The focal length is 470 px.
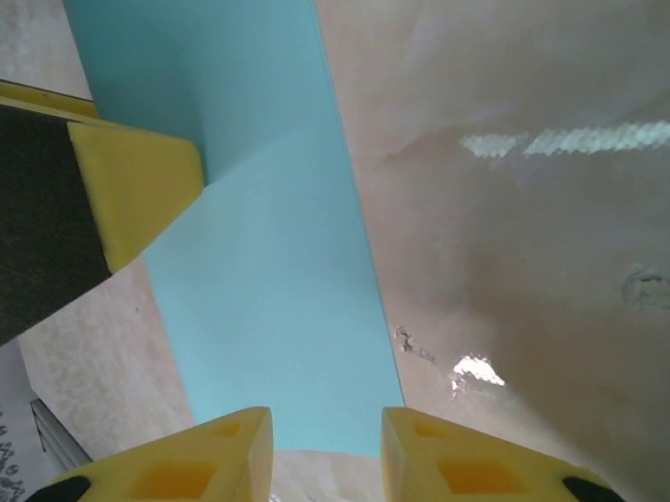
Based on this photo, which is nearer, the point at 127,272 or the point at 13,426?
the point at 127,272

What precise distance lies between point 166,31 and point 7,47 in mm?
228

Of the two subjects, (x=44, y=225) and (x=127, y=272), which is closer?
(x=44, y=225)

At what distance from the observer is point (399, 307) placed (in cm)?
11.4

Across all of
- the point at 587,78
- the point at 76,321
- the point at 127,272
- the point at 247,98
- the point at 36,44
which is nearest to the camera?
the point at 587,78

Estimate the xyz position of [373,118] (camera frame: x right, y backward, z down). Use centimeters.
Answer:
(0.9, -10.7, -3.0)

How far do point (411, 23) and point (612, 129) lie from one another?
4.5 cm

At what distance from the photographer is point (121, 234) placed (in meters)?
0.10

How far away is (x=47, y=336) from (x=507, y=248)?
0.46 metres

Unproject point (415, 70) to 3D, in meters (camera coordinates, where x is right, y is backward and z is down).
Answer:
(0.017, -0.097, -0.038)

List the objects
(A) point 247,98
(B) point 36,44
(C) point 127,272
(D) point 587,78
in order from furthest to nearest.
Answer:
1. (B) point 36,44
2. (C) point 127,272
3. (A) point 247,98
4. (D) point 587,78

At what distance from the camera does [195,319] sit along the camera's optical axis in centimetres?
19.4

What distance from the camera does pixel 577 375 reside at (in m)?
0.09

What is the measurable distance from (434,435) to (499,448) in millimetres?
10

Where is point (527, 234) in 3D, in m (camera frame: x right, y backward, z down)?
(0.036, -0.088, -0.003)

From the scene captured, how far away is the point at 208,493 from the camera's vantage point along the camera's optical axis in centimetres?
6.0

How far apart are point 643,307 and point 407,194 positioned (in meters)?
0.05

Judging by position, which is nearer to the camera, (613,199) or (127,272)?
(613,199)

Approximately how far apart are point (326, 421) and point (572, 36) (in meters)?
0.12

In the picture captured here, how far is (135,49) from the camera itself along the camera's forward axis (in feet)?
0.57

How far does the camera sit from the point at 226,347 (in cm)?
18.1

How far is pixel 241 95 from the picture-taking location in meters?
0.14

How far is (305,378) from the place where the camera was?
0.486 feet
